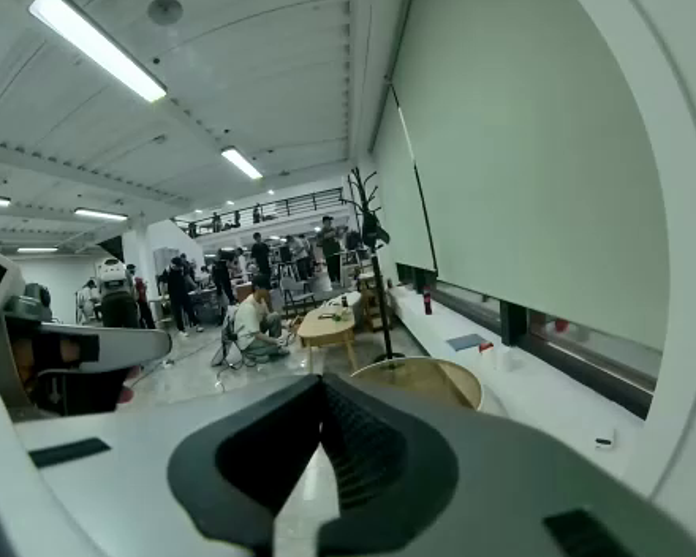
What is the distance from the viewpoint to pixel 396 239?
3.262 m

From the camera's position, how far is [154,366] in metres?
2.535

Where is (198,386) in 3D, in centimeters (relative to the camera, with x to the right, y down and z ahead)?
(-146.8, 112.2, 205.6)

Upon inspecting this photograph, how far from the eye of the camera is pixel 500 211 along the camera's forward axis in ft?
3.280

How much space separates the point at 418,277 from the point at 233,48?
300.5 centimetres

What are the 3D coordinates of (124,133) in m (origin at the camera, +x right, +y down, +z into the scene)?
(-2.534, -1.610, 1.755)

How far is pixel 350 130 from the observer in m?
3.221

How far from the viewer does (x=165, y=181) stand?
3286 mm

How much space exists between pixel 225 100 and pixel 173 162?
1.592 m

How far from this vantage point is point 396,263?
146.83 inches

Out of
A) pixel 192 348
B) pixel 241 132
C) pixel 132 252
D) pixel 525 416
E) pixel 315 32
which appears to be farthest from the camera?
pixel 132 252

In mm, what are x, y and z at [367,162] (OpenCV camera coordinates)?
(350, -1909, 3680)

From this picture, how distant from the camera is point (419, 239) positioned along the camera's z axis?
2277 millimetres

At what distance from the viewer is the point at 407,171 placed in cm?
216.7

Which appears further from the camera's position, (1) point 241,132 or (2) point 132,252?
(2) point 132,252

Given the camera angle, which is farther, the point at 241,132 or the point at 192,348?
the point at 192,348

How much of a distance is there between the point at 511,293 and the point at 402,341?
5.509 ft

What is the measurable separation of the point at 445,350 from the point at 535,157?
1.208 metres

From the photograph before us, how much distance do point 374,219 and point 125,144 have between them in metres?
3.132

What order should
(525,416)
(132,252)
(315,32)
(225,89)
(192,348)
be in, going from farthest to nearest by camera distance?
(132,252) > (192,348) > (225,89) > (315,32) > (525,416)

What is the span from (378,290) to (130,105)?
302.6 centimetres

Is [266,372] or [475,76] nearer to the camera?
[475,76]

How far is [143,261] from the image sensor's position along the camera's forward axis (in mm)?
4015
